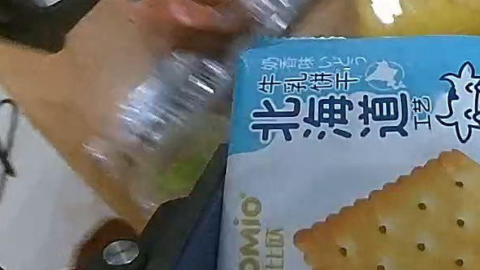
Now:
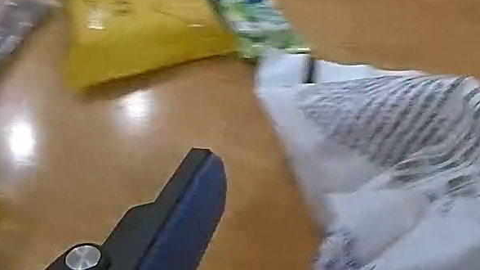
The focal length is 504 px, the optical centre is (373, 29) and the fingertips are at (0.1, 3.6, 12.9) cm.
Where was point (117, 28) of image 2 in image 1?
[408, 19]
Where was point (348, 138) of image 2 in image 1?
out of view
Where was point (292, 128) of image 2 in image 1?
out of view
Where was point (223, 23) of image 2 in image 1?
out of view
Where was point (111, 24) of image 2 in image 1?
[400, 13]
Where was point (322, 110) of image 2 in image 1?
out of view
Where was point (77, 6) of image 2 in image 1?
out of view
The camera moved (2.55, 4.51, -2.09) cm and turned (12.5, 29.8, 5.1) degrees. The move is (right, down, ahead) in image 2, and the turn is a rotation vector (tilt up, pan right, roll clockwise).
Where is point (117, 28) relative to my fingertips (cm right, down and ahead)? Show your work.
In image 1: (408, 19)
Lens distortion: significant, but it mostly cancels in the depth
With the camera's turn undone = (408, 19) rotated by (-12.5, -29.8, -5.1) degrees = (130, 147)
Shift in y = 147 − 28 = 119 px
Pixels from centre = 147 − 29 = 118 px
Depth = (focal length × move down − pixels from centre × move ahead) / shift = (504 × 4.51 − 118 × (-2.09)) / 119 = (2273.04 − (-246.62)) / 119 = 2519.66 / 119 = 21.2 cm
Right of the camera ≈ -11.8 cm
Down from the camera ≈ 0.0 cm
From the fingertips = (right, down, depth) − fingertips = (-11.8, 0.0, 21.2) − (0.1, 3.6, 12.9) = (-11.9, -3.6, 8.3) cm
Between the fingers? no
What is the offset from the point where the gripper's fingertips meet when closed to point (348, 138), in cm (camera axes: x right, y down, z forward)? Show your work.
In image 1: out of view, so can't triangulate
Estimated depth ≈ 15.4 cm
Right of the camera = (x − centre x) × depth / focal length = (348 − 373) × 15.4 / 504 = -0.8 cm
Down from the camera = (y − centre y) × depth / focal length = (138 − 29) × 15.4 / 504 = 3.3 cm
From the fingertips = (right, down, depth) − fingertips = (-0.8, 3.3, 15.4) − (0.1, 3.6, 12.9) = (-0.9, -0.3, 2.5) cm
Between the fingers? no
